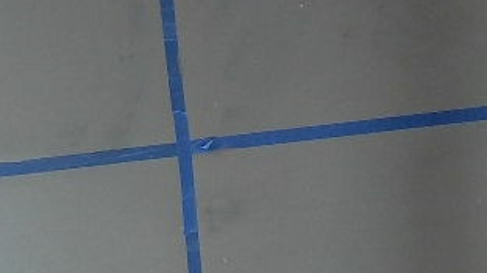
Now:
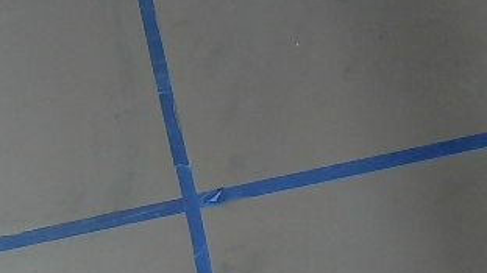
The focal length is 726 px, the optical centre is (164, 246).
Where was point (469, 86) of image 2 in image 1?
[457, 63]
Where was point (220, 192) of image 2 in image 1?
[212, 141]
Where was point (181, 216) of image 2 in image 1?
[174, 159]
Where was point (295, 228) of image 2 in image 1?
[278, 181]
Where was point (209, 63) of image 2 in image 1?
[215, 15]
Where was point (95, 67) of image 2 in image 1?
[106, 9]
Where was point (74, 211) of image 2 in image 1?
[74, 145]
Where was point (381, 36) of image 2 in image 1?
[381, 6]
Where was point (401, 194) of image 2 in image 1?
[380, 159]
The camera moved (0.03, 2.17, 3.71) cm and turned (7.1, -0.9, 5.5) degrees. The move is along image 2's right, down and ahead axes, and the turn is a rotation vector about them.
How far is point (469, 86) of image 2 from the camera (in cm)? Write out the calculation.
In image 1: (457, 63)
Lens distortion: small
Without the rotation = (457, 63) rotated by (-7.1, 0.9, -5.5) degrees = (448, 128)
Parallax in y = 128 - 86 = 42 px
Pixels from centre = 128 - 246 = -118 px
Depth = (focal length · move down - pixels from centre · move ahead) / parallax = (726 · 2.17 - (-118) · 3.71) / 42 = (1575.42 - (-437.78)) / 42 = 2013.2 / 42 = 47.9 cm
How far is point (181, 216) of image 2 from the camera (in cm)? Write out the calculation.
In image 1: (174, 159)
Lens distortion: small
Without the rotation = (174, 159) rotated by (-7.1, 0.9, -5.5) degrees = (181, 248)
Parallax in y = 248 - 216 = 32 px
Pixels from centre = 248 - 246 = 2 px
Depth = (focal length · move down - pixels from centre · move ahead) / parallax = (726 · 2.17 - 2 · 3.71) / 32 = (1575.42 - 7.42) / 32 = 1568 / 32 = 49.0 cm
